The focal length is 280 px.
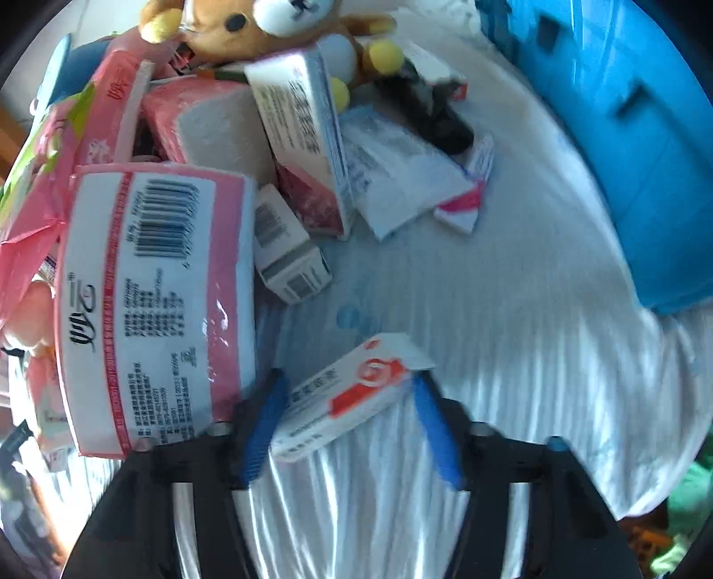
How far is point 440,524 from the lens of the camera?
10.1 centimetres

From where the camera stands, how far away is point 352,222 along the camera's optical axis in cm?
15.1

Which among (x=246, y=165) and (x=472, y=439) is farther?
(x=246, y=165)

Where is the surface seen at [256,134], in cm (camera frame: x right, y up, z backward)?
(-5.0, 8.9, -11.8)

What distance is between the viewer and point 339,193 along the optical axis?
0.12 metres

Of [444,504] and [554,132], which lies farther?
[554,132]

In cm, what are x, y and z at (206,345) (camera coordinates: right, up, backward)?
(-4.9, -1.4, -8.4)

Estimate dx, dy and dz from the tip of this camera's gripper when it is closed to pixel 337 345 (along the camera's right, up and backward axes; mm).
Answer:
(-8, 16, -7)

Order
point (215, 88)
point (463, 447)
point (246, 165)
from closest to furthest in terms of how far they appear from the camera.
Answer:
point (463, 447), point (215, 88), point (246, 165)

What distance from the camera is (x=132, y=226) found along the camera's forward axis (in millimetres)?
69

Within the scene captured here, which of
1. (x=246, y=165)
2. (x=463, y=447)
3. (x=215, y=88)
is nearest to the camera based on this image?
(x=463, y=447)

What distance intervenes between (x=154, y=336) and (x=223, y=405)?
34mm

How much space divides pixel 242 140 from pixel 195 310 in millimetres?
93

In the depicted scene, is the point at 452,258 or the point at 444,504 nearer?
the point at 444,504

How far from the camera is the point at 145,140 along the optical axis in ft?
0.47

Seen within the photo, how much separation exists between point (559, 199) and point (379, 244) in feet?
0.45

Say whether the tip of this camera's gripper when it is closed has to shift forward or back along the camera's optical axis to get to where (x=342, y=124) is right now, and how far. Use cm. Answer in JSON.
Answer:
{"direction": "forward", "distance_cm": 3.7}

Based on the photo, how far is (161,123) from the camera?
9.4 cm

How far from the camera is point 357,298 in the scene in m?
0.14

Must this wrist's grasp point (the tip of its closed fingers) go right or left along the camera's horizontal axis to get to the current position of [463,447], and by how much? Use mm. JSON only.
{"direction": "right", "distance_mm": 31}

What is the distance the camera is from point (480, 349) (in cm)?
12.5

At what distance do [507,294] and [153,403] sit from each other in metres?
0.17

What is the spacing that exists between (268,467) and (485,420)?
0.11 metres

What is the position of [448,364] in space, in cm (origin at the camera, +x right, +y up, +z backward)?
(4.7, -2.9, -12.6)

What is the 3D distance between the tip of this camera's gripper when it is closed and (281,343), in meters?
0.04

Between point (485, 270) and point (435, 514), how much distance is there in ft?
0.43

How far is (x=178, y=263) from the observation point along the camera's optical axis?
7.8 cm
